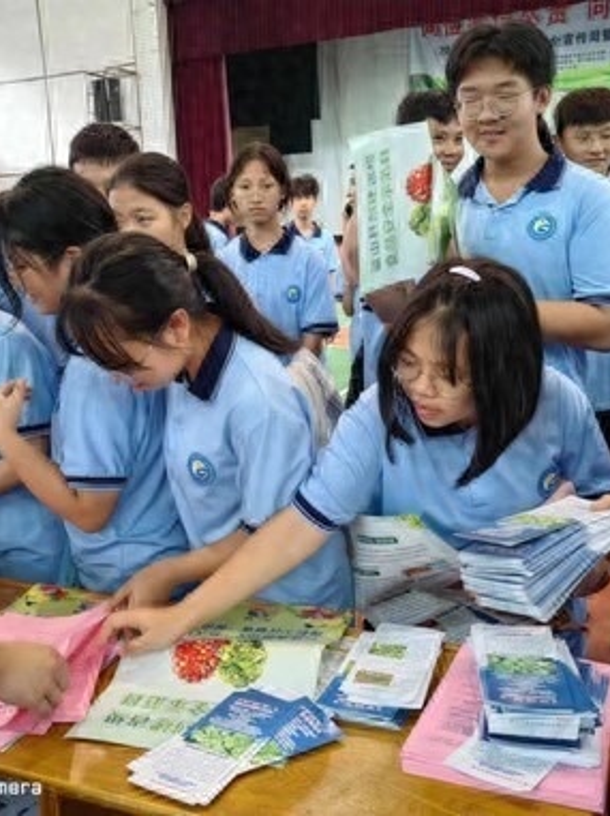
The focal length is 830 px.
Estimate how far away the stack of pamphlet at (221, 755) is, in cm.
106.2
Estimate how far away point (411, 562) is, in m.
1.371
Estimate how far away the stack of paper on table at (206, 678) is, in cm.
122.1
